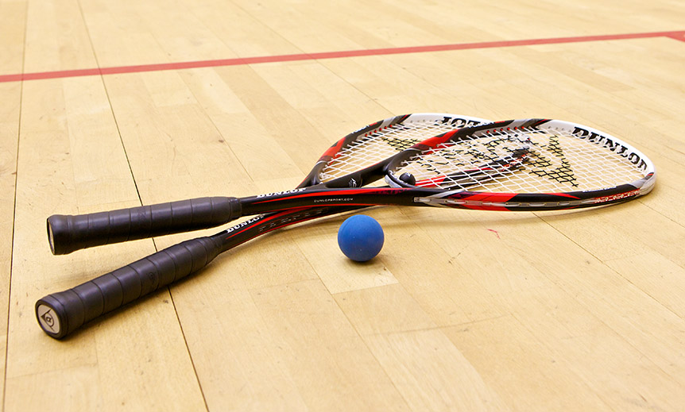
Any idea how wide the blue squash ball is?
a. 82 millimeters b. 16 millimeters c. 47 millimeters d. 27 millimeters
c.

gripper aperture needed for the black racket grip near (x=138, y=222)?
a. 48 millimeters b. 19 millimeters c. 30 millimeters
c.

